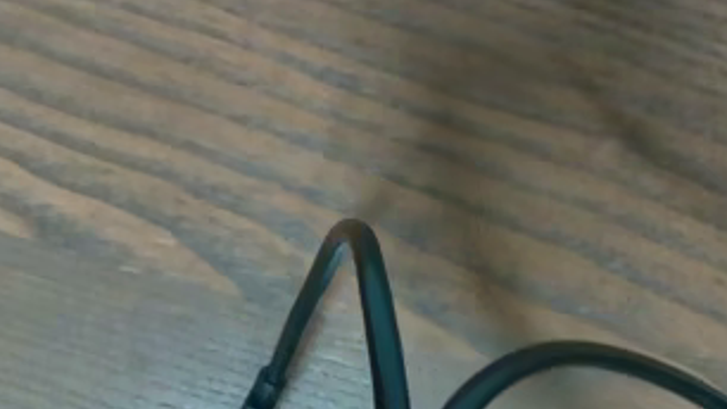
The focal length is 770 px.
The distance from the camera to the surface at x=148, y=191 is 22.1 cm.
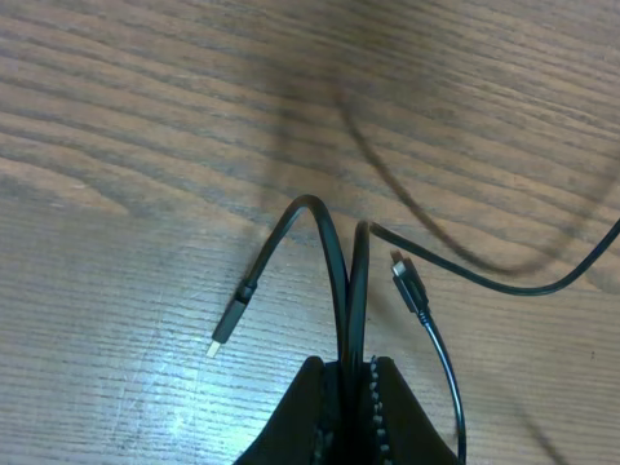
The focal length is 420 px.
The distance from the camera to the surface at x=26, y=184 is 20.3 cm.
